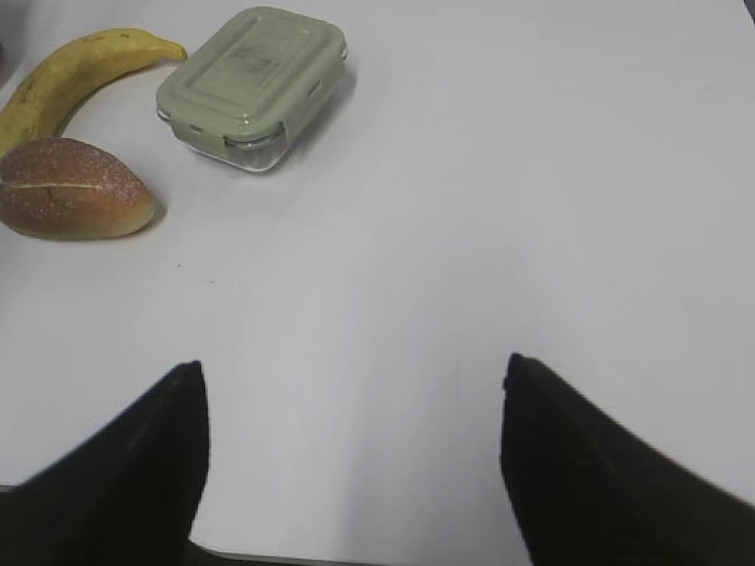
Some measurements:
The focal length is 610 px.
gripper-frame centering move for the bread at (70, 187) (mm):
177 to the left; 38 down
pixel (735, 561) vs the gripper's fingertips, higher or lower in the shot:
lower
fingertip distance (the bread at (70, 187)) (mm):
341
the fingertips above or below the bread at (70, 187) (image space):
below
